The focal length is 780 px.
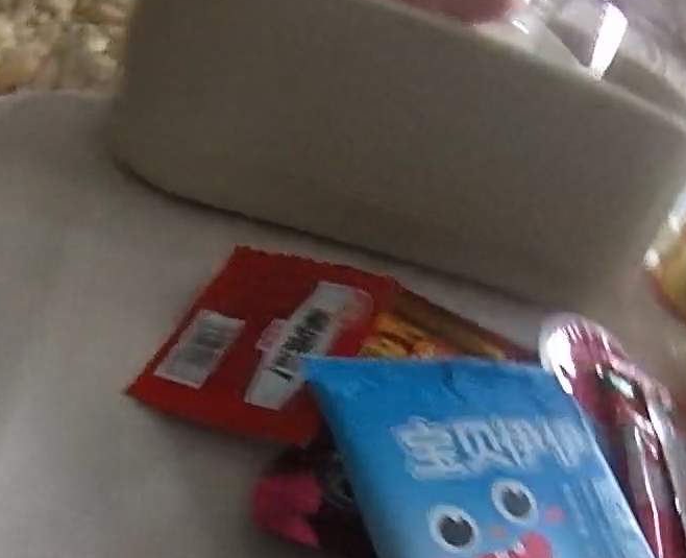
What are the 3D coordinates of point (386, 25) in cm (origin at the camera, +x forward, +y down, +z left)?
(25.2, -8.5, -1.3)

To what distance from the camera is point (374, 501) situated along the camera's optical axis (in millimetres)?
182

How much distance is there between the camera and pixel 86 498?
7.45 inches

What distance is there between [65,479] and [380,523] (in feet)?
0.275

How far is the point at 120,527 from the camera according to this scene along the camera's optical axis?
187mm

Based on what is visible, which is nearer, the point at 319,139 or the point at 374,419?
the point at 374,419

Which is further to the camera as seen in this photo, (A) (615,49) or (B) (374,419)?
(A) (615,49)

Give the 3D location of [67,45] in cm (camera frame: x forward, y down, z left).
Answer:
(42.7, -14.1, 16.2)

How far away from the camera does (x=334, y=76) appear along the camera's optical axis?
0.263 metres

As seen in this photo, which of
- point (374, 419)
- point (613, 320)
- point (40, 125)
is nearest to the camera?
point (374, 419)

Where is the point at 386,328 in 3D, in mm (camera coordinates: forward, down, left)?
(262, 16, -14)

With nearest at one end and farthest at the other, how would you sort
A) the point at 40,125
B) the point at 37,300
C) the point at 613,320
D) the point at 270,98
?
the point at 37,300 → the point at 270,98 → the point at 40,125 → the point at 613,320

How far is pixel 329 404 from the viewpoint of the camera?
0.207 m

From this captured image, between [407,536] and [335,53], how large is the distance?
16.1 centimetres

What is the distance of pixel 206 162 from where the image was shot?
0.932ft

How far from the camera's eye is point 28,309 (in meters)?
0.231

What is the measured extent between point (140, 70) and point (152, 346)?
10.1 centimetres

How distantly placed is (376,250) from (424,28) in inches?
3.66

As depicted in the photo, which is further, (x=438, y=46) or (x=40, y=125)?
(x=40, y=125)

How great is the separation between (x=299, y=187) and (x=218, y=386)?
93mm

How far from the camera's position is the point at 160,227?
0.284 metres

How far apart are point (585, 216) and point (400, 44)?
102 mm

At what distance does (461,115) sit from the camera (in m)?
0.271
